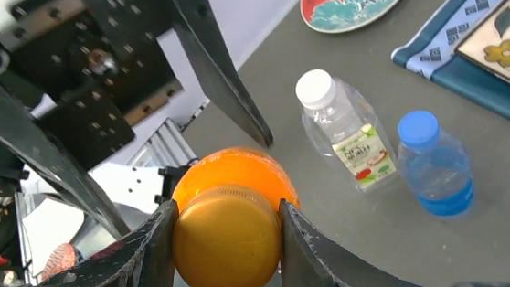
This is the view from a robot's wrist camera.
(1) How far should the jaws open to grab the white cap located at <315, 87>?
[A] 78 mm
[B] 156 mm
[C] 39 mm
Solution: [C] 39 mm
(2) Determine whether the bottle located at <342, 124> is wider than 140 mm.
[A] No
[B] Yes
Solution: [A] No
(3) How far apart, point to point, are the bottle located at <342, 124> and the white cap located at <315, 87>?
[A] 29 mm
[B] 56 mm
Solution: [B] 56 mm
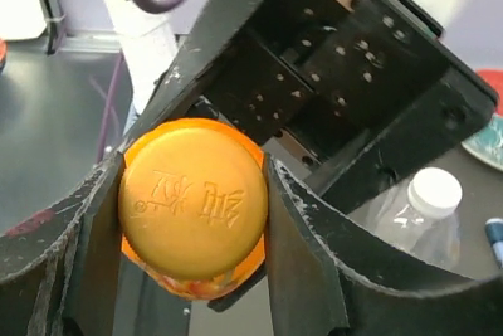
(4) How far should the jaws open to grab the orange cap located at <193, 191>?
[A] 70 mm
[B] 37 mm
Solution: [B] 37 mm
(5) How far apart, point to point, are the bottle located at <414, 217> and the white cap located at <433, 191>?
Solution: 30 mm
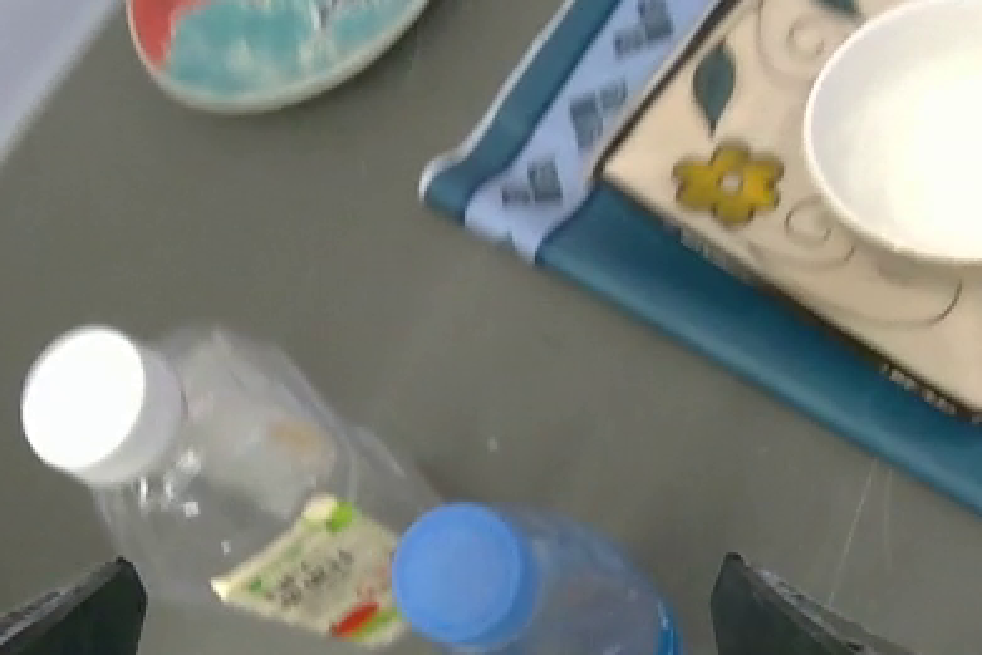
(6) How far should the jaws open to grab the blue cap located at <465, 578>?
[A] 62 mm
[B] 10 mm
[C] 34 mm
[D] 18 mm
Solution: [C] 34 mm
(7) How far apart, point to point, are the bottle located at <247, 503> and the white cap located at <104, 397>?
[A] 81 mm
[B] 56 mm
Solution: [B] 56 mm
